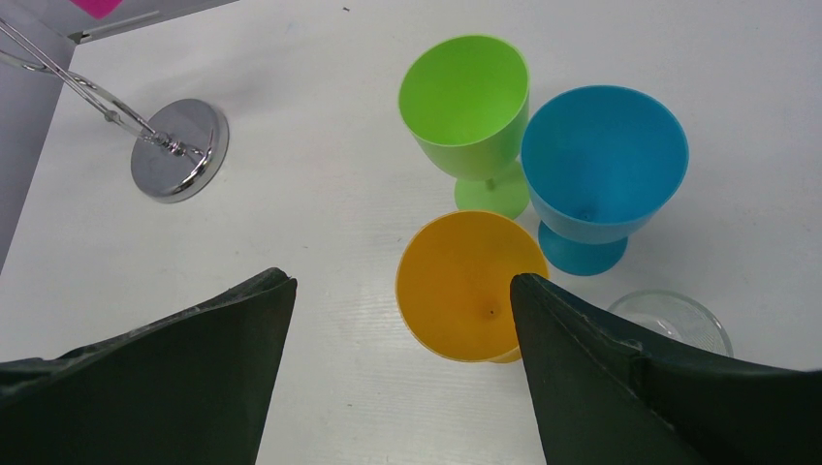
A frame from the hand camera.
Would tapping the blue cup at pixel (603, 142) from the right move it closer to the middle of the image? Yes
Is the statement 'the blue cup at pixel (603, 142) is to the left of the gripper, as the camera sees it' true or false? False
